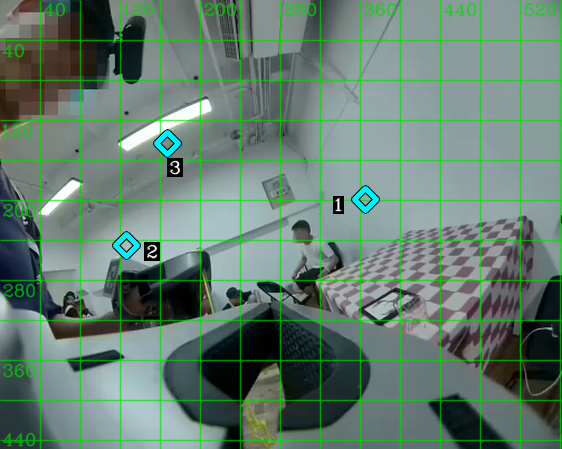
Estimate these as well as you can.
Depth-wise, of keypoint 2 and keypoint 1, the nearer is keypoint 1.
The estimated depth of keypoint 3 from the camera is 2.38 m.
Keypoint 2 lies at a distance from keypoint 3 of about 2.28 m.
